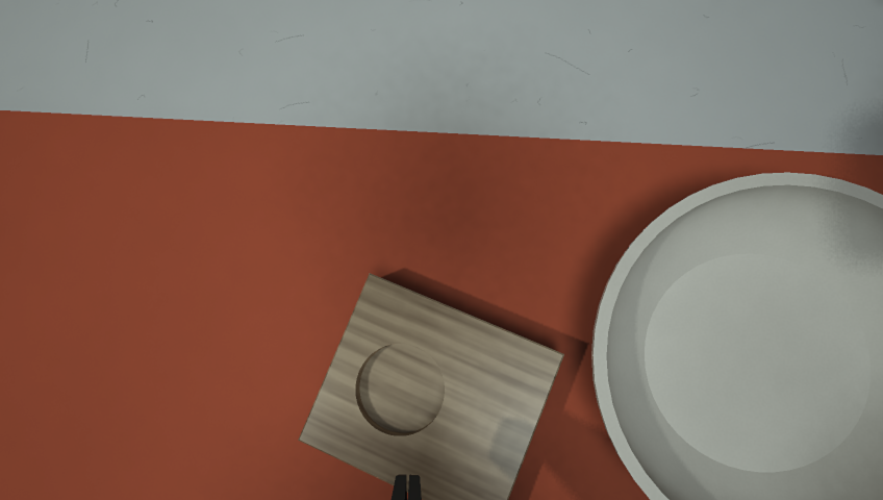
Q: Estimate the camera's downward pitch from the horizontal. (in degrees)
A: 80
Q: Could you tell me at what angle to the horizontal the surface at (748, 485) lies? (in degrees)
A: 33
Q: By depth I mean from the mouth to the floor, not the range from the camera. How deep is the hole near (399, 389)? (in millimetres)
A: 6
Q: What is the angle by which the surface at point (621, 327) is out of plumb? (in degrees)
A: 45
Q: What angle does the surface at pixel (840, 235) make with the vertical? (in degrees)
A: 42
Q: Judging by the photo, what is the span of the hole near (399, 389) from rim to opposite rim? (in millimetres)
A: 29
